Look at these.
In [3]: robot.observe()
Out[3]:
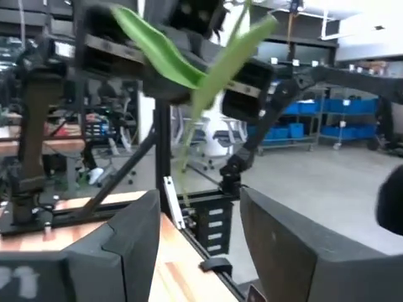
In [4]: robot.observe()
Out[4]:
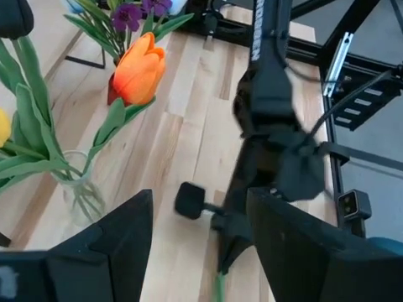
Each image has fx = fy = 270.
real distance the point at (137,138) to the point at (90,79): 0.18 meters.
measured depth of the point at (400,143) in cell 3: 5.13 meters.
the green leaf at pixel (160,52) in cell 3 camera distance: 0.16 meters.
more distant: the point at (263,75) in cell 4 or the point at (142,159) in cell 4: The point at (142,159) in cell 4.
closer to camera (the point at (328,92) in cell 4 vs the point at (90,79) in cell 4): The point at (90,79) in cell 4.
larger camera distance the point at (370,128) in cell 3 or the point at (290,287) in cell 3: The point at (370,128) in cell 3.
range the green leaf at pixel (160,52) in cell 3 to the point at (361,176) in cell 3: 4.64 meters.
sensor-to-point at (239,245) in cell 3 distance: 2.21 meters.
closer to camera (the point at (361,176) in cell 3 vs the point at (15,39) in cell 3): The point at (15,39) in cell 3.
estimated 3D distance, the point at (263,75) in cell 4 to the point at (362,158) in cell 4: 1.74 meters.
